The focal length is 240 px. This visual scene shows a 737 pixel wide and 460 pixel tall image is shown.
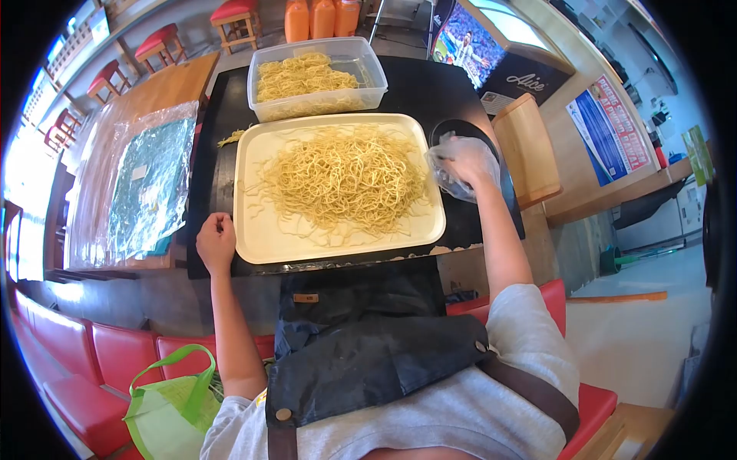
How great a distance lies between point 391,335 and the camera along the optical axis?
25.4 centimetres

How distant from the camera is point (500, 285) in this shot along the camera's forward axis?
13.35 inches

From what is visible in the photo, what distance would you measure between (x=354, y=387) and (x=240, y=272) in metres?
0.33

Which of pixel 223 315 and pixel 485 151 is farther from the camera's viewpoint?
pixel 485 151

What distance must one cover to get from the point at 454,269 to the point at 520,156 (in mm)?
742

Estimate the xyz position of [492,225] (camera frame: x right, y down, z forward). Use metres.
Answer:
(0.218, -0.011, 0.349)

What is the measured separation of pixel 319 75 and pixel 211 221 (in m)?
0.42

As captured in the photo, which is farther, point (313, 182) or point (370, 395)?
point (313, 182)

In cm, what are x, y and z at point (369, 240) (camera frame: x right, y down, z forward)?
(1.3, 1.6, 44.0)

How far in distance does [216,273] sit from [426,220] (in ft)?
1.34

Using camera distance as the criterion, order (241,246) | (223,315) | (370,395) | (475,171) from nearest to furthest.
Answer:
(370,395)
(223,315)
(475,171)
(241,246)

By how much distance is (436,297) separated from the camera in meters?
0.56

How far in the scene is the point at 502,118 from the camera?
64.0cm

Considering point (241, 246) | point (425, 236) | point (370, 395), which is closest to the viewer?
point (370, 395)

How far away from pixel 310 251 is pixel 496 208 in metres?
0.34

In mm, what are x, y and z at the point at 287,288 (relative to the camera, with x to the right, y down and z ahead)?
(-186, 142, 560)

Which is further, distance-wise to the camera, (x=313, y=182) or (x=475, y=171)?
(x=313, y=182)

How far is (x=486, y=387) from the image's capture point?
15.7cm

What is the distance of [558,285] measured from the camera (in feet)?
2.38

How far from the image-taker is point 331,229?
0.43 metres

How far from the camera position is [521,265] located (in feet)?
1.06

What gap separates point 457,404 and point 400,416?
0.05 m

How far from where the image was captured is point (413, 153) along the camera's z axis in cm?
49.2
